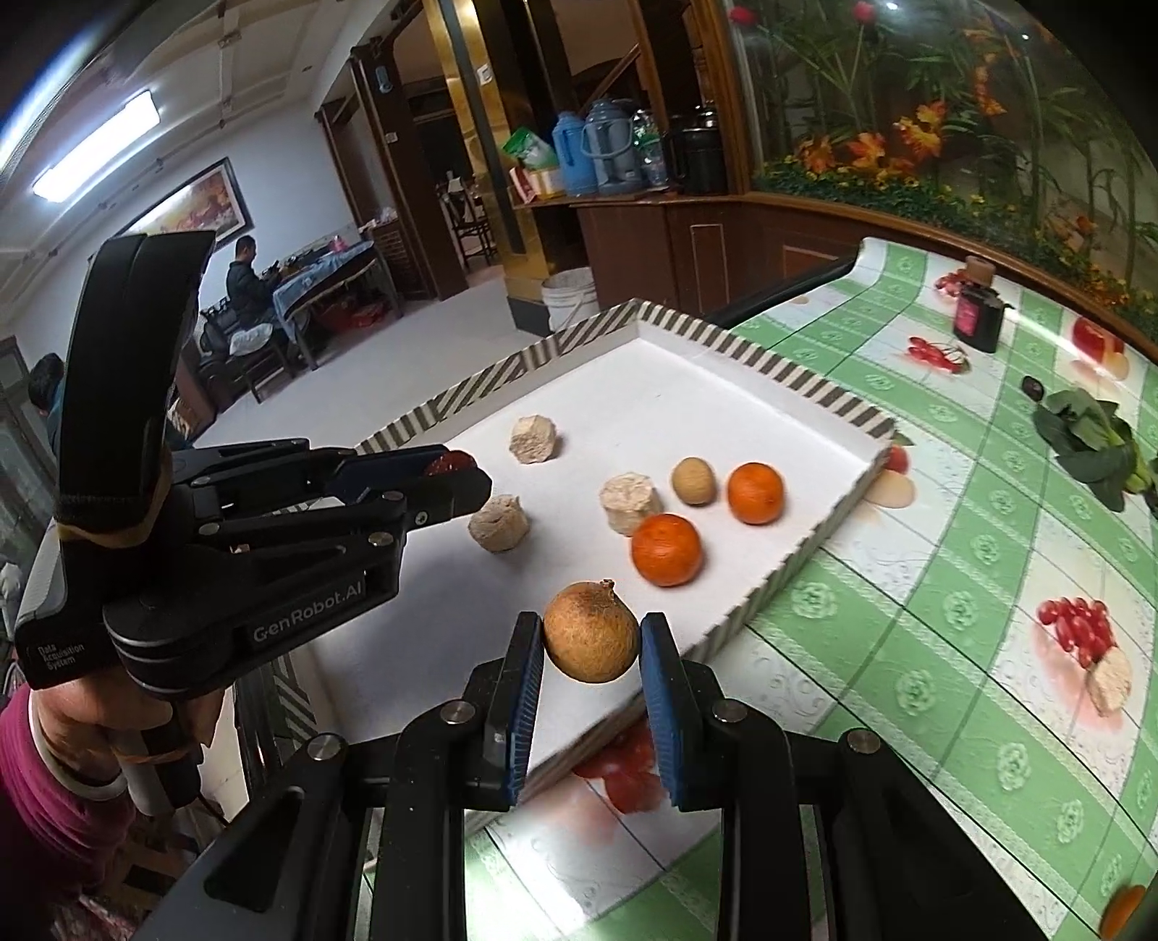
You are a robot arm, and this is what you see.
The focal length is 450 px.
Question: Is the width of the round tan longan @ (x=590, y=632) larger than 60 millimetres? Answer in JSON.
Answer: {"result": false}

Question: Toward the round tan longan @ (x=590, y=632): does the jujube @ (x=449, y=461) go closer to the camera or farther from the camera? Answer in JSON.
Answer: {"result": "closer"}

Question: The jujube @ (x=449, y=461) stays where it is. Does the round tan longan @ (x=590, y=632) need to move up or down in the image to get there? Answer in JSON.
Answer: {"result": "up"}

